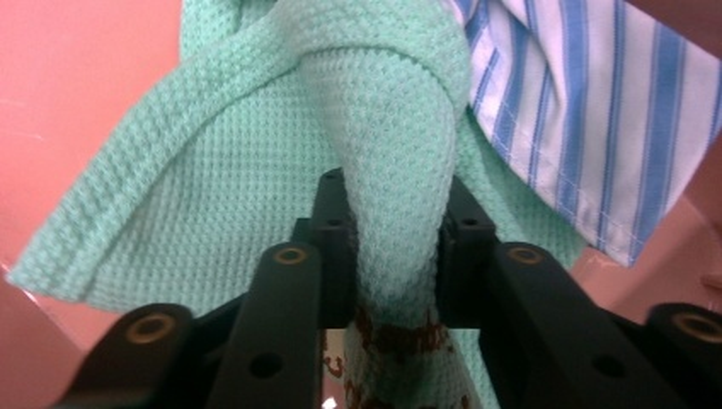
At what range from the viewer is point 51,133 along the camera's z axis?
11.9 centimetres

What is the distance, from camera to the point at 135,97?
0.111 metres

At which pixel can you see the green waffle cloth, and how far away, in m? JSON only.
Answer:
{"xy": [256, 171], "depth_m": 0.109}

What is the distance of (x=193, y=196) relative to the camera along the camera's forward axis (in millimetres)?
106

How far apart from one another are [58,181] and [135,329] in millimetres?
92

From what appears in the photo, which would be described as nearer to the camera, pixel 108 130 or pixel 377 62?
pixel 377 62

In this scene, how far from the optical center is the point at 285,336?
55 mm

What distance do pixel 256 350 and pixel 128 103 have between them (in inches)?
3.97

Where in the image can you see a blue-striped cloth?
(588, 109)

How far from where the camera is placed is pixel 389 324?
0.081 metres

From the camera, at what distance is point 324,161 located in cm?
11.2

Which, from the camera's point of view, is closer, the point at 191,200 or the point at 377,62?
the point at 377,62

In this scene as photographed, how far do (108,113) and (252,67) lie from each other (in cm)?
5.5

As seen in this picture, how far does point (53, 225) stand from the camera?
0.097 metres

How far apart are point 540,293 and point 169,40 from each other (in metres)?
0.111

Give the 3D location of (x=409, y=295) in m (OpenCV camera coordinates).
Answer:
(0.011, 0.020, 0.081)

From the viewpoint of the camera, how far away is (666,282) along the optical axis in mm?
116

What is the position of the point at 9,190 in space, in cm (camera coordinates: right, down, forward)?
(-11.6, -0.5, 12.1)

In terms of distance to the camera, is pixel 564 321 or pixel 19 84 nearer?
pixel 564 321
